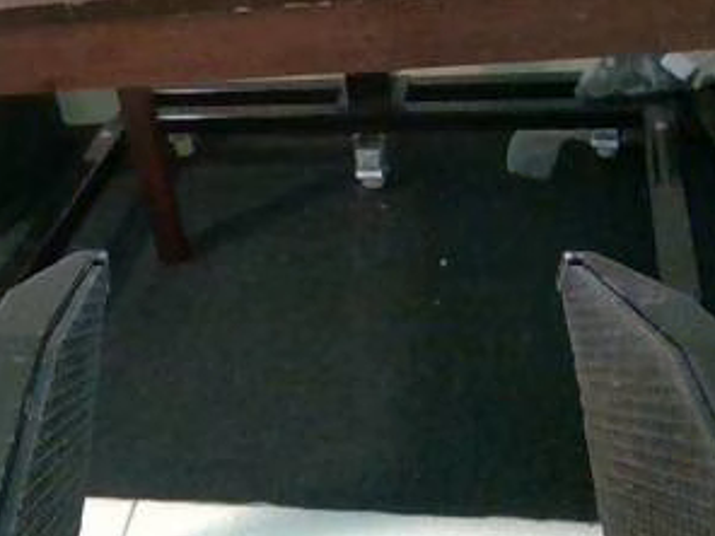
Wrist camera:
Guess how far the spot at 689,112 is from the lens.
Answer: I'd say 131.0 cm.
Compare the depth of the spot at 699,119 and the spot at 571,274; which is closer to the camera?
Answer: the spot at 571,274
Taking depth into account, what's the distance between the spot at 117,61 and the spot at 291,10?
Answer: 11.6 cm
